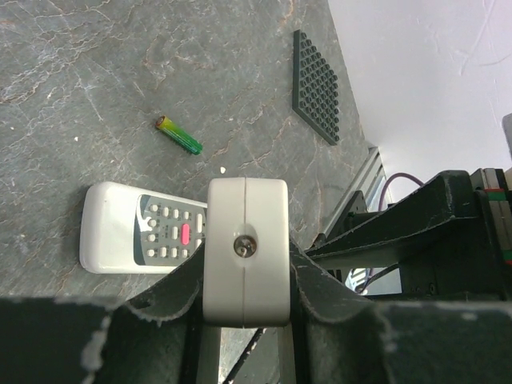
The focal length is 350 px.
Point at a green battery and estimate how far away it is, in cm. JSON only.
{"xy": [166, 124], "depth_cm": 25.6}
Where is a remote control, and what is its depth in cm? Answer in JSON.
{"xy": [142, 228], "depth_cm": 21.7}
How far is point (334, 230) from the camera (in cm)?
50.2
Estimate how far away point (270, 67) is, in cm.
41.9
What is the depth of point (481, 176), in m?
0.139
